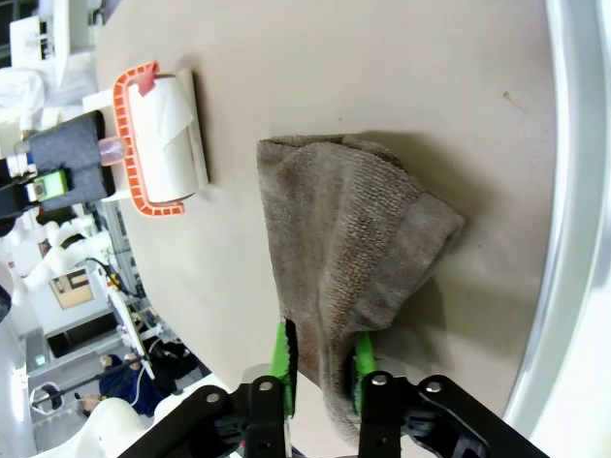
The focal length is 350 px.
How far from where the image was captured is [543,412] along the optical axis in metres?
0.128

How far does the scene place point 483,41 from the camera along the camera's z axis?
0.368 ft

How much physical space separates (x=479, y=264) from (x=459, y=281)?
0.015m

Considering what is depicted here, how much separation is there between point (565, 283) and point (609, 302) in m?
0.030

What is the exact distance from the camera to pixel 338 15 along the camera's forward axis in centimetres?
15.8

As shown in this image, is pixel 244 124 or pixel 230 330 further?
pixel 230 330

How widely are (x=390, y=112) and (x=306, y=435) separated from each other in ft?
1.118

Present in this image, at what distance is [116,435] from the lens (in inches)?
21.61

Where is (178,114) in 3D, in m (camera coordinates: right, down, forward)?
(-0.105, -0.095, 0.272)

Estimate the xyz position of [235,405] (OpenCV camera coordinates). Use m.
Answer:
(-0.020, 0.051, 0.092)

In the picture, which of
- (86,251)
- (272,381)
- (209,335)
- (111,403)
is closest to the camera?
(272,381)

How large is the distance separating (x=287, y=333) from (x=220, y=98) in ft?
0.663

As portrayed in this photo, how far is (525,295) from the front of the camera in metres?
0.131

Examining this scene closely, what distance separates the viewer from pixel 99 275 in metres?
2.303

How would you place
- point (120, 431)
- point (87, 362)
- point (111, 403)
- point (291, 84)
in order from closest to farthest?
point (291, 84) < point (120, 431) < point (111, 403) < point (87, 362)

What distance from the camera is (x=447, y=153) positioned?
0.142 m

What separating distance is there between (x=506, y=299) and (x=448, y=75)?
101 mm

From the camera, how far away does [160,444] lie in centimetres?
7.2

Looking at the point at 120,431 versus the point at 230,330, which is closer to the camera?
the point at 230,330

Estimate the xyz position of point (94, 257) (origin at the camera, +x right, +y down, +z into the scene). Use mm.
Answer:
(-1208, 155, 1782)

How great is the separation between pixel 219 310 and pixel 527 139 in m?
0.372

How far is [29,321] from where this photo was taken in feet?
14.476

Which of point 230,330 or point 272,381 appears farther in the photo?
point 230,330
